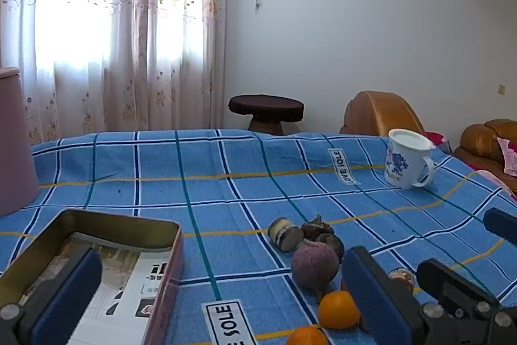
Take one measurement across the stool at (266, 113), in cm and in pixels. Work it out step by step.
Actual size ≈ 58.3 cm
Opposite edges: (228, 108), (301, 119)
Apparent size = sqrt((301 - 228)^2 + (119 - 108)^2) = 74 px
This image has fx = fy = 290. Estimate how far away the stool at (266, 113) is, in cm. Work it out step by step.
Depth = focal length * actual size / apparent size = 290 * 58.3 / 74 = 228.5 cm
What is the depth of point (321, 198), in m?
0.455
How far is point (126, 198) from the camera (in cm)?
43.4
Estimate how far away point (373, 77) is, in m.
2.255
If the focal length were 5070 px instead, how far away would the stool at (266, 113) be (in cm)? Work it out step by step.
Depth = focal length * actual size / apparent size = 5070 * 58.3 / 74 = 3994.3 cm
